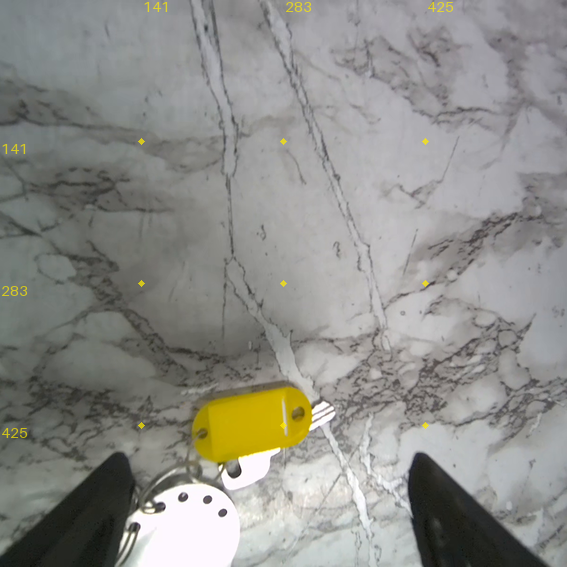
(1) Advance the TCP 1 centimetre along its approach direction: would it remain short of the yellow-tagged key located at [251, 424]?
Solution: yes
